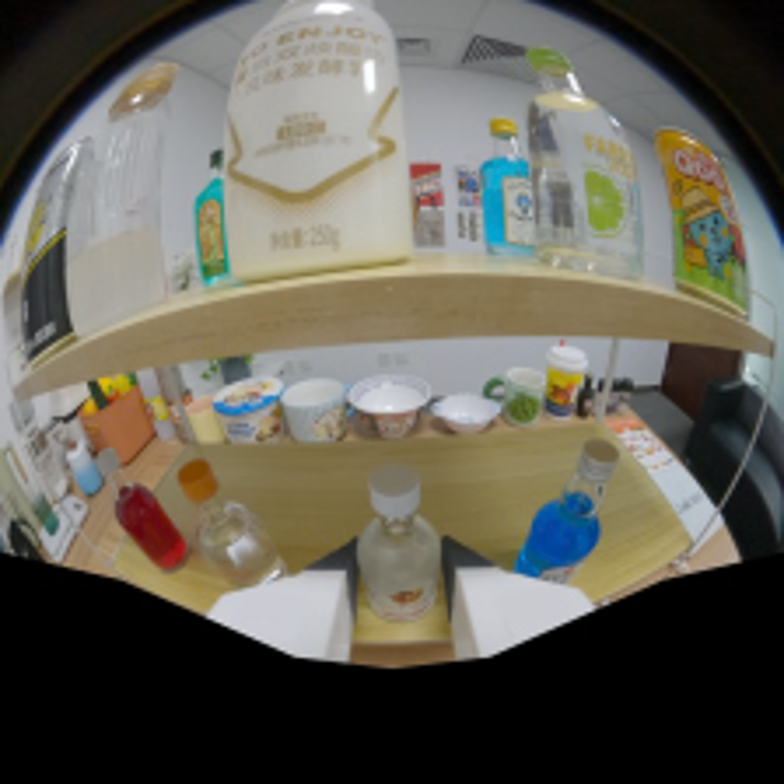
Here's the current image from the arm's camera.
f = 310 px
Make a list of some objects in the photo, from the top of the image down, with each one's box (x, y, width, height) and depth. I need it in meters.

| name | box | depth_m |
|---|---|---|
| blue liquid bottle | [480, 119, 56, 137] | 0.131 |
| white yogurt bottle | [546, 343, 42, 77] | 0.521 |
| white bowl | [346, 374, 84, 64] | 0.559 |
| white ceramic cup | [280, 378, 66, 63] | 0.502 |
| white bowl | [430, 392, 70, 42] | 0.595 |
| yellow paper cup | [186, 396, 42, 48] | 0.518 |
| blue liquid bottle | [514, 438, 106, 146] | 0.116 |

